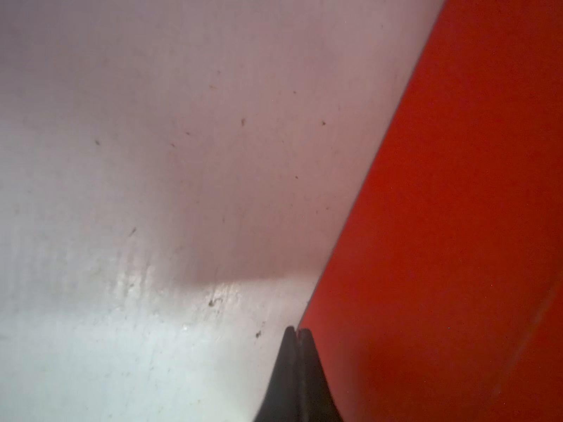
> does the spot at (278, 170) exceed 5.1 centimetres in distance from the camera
yes
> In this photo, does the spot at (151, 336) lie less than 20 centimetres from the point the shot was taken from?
yes
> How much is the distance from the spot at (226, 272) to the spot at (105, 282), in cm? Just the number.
4.5
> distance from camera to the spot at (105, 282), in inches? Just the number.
3.7
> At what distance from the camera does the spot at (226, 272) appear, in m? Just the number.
0.108
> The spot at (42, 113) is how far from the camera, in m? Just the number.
0.076
